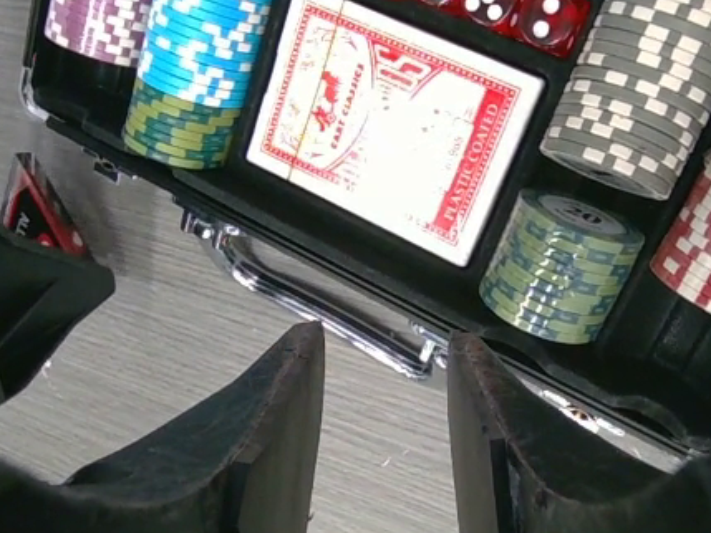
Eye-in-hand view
Using depth, how far is the surface at (x=5, y=383) from the red-backed card deck located at (x=391, y=115)?
Roughly 6.7in

The chip stacks located at (x=188, y=0) are how far from the camera?
Roughly 9.2in

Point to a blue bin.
No blue bin in view, so I can't say.

How far does the surface at (x=597, y=25) lie from the point of view of this shot?
Roughly 7.6in

